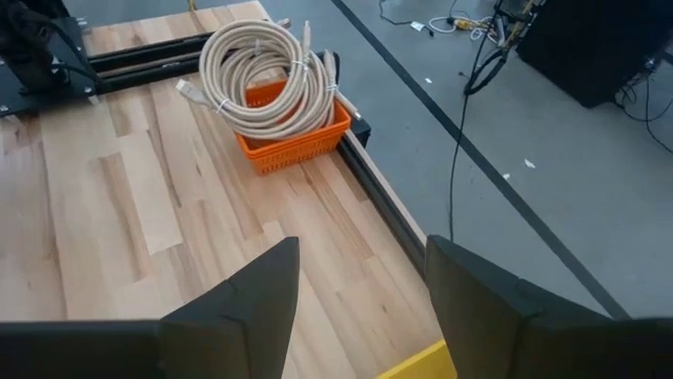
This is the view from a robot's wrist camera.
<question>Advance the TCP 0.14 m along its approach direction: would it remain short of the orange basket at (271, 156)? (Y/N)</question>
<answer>Y</answer>
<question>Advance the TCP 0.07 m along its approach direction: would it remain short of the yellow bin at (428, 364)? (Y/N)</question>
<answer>Y</answer>
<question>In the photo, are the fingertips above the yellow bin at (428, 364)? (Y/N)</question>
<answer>Y</answer>
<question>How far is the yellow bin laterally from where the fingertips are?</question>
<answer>right: 0.081 m</answer>
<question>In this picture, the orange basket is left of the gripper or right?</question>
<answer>left</answer>
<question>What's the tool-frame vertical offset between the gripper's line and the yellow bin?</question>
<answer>down: 0.218 m</answer>
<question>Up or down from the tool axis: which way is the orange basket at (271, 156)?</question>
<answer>down</answer>
